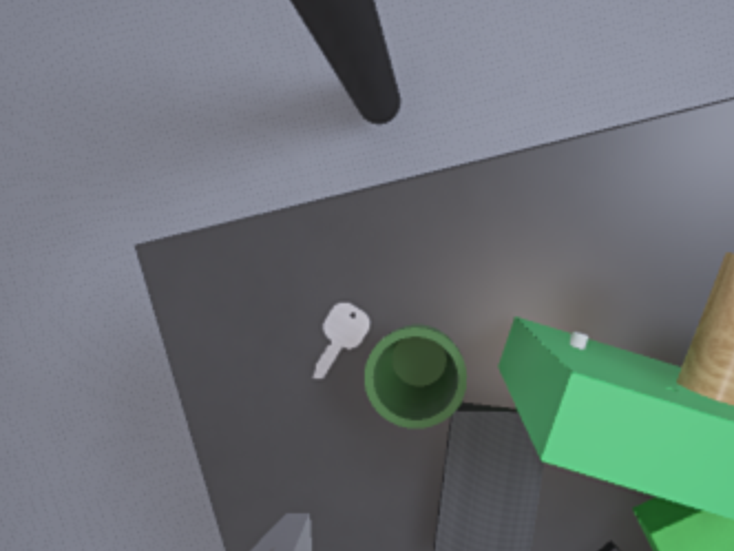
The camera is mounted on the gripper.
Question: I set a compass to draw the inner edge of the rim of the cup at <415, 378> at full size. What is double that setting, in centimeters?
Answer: 5 cm.

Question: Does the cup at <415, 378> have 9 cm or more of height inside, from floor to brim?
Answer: No.

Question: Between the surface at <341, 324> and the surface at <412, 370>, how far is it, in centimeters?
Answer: 5 cm.

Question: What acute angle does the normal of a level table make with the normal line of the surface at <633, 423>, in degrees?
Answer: 0°.

